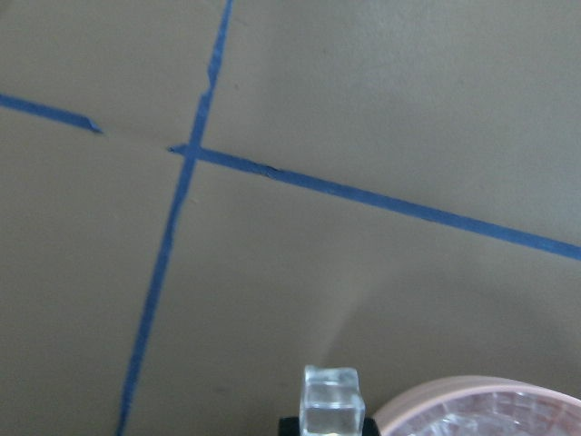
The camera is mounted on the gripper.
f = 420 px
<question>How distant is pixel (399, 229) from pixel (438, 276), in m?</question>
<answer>Around 0.046 metres</answer>
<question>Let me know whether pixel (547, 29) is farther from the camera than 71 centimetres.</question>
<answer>No</answer>
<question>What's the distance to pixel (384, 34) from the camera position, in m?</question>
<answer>Around 0.326 metres</answer>
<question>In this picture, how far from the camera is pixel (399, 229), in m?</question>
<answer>Around 0.321 metres</answer>
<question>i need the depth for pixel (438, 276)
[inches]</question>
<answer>Around 12.5 inches</answer>
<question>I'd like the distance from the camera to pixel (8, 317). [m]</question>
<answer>Around 0.333 metres</answer>
